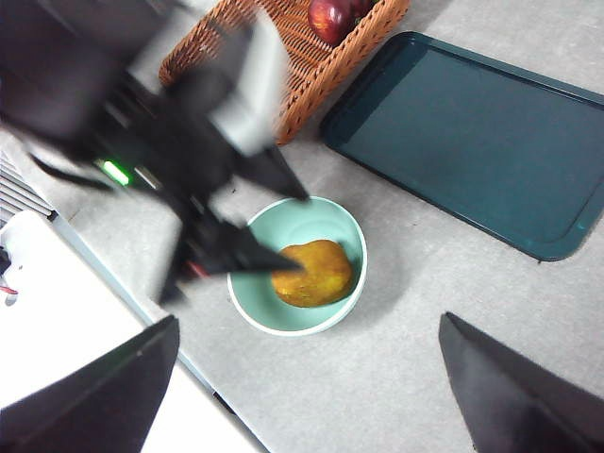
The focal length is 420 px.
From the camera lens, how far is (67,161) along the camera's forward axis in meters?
0.197

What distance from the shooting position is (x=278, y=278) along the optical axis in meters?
0.352

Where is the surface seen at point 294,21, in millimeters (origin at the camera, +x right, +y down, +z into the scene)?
(-18, -252, 527)

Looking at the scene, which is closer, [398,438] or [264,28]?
[264,28]

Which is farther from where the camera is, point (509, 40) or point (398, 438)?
point (509, 40)

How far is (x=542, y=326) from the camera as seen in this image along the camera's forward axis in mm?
324

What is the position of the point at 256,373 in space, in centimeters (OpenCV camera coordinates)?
(-4.7, 13.0, 37.3)

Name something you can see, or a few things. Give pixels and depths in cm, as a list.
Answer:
- flat black tray [472, 142]: 40.0 cm
- bowl [256, 306]: 35.9 cm

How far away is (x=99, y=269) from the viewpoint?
0.477 metres

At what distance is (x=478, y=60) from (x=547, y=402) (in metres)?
0.426

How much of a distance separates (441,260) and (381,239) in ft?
0.183

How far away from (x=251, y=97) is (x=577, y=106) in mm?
337

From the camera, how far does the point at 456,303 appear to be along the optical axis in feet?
1.145

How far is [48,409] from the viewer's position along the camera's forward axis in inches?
2.95

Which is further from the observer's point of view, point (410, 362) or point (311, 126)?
point (311, 126)

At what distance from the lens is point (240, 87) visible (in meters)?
0.181

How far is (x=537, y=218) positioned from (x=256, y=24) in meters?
0.284

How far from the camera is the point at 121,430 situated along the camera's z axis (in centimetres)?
9.2
